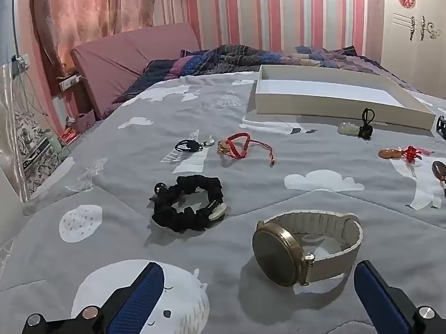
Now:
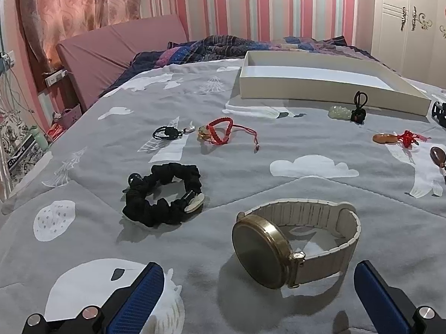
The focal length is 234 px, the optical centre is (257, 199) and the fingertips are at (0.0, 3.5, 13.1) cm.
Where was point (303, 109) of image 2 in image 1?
[314, 125]
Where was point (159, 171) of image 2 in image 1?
[184, 182]
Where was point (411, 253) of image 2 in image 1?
[411, 259]
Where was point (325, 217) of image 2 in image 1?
[332, 226]
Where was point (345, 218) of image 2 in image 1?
[350, 227]
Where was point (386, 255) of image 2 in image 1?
[388, 260]
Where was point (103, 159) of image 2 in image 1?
[128, 168]
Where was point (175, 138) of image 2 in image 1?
[196, 150]
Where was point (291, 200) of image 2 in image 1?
[303, 211]
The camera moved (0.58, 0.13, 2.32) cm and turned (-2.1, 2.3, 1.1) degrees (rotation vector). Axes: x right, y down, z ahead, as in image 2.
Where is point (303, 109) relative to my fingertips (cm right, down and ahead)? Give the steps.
Match in image 1: (314, 125)
Lens distortion: small
Without the rotation = (314, 125) rotated by (2.1, -2.3, -1.1) degrees = (303, 115)
Shift in y = 115 - 109 = 6 px, too small to triangulate
Depth ≈ 29.4 cm
Right of the camera ≈ 6.2 cm
Down from the camera ≈ -12.2 cm
Offset = (right, down, depth) - fingertips = (6.2, -12.2, 29.4) - (0.0, 3.5, 13.1) = (6.2, -15.7, 16.3) cm
Between the fingers? no
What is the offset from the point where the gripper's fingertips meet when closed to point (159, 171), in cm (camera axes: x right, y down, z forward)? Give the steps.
Match in image 1: (184, 182)
Lens distortion: too large to triangulate
Depth ≈ 18.6 cm
Right of the camera ≈ -8.4 cm
Down from the camera ≈ -2.4 cm
Offset = (right, down, depth) - fingertips = (-8.4, -2.4, 18.6) - (0.0, 3.5, 13.1) = (-8.4, -5.9, 5.5) cm
Between the fingers? no
